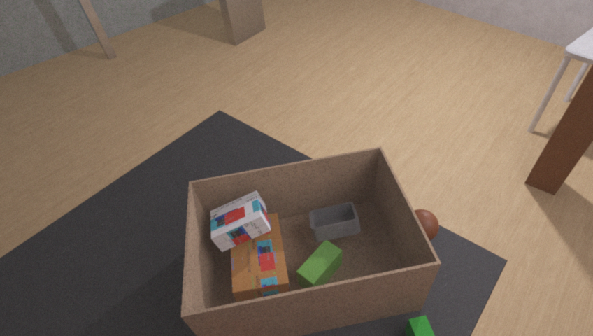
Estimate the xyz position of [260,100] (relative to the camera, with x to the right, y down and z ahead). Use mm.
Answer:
(-231, -433, 2243)

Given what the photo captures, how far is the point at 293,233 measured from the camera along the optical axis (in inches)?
30.15

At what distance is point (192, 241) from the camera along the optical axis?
1.978 feet

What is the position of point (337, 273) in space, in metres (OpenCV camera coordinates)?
(0.081, 0.208, 0.693)

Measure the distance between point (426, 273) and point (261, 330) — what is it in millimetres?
277

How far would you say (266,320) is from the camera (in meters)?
0.549

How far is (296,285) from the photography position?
682 mm

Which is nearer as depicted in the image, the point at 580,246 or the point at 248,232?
the point at 248,232

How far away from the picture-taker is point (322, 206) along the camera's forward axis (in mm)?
790

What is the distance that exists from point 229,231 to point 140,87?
2196 mm

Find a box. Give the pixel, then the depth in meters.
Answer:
(239, 221), 0.635 meters

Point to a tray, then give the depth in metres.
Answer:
[334, 217], 0.738 metres

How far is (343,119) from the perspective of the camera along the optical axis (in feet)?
6.694

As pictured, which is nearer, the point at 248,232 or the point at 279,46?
the point at 248,232

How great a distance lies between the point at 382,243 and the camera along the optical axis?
73.0 cm

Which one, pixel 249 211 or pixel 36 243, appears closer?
pixel 249 211

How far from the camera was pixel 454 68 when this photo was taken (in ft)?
7.554

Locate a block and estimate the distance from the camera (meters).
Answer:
(319, 266), 0.647 meters

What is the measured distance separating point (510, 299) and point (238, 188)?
44.48 inches

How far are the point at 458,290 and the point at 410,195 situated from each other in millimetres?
995
